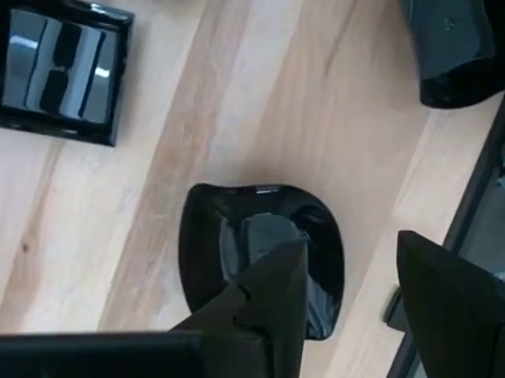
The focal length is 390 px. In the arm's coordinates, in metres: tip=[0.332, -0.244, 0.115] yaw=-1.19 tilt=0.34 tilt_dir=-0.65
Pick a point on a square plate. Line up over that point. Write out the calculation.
Square plate: at (45, 57)
Going straight down, the gripper lands at: (275, 180)
Offset right in the image ≈ -0.102 m
Offset up in the image ≈ 0.061 m
Image right, in the arm's axes = (cos(yaw), sin(yaw)) = (cos(-1.19), sin(-1.19)) = (0.372, -0.928)
Image up, in the arm's axes = (-sin(yaw), cos(yaw)) = (0.928, 0.372)
Move = offset right × image right + offset up × image up = -0.102 × (0.372, -0.928) + 0.061 × (0.928, 0.372) = (0.019, 0.117) m
Goal = tip + move = (0.332, -0.244) + (0.019, 0.117) = (0.351, -0.127) m
Distance to move = √(0.019² + 0.117²) = 0.119 m
Lined up before the move (within 0.02 m)? 0.119 ≥ 0.02, so no
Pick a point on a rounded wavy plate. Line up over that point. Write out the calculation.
Rounded wavy plate: at (239, 245)
Going straight down, the gripper lands at: (275, 180)
Offset right in the image ≈ -0.020 m
Offset up in the image ≈ -0.030 m
Image right, in the arm's axes = (cos(yaw), sin(yaw)) = (cos(-1.19), sin(-1.19)) = (0.372, -0.928)
Image up, in the arm's axes = (-sin(yaw), cos(yaw)) = (0.928, 0.372)
Move = offset right × image right + offset up × image up = -0.020 × (0.372, -0.928) + (-0.030) × (0.928, 0.372) = (-0.035, 0.007) m
Goal = tip + move = (0.332, -0.244) + (-0.035, 0.007) = (0.297, -0.237) m
Distance to move = √((-0.035)² + 0.007²) = 0.036 m
Lined up before the move (within 0.02 m)? 0.036 ≥ 0.02, so no
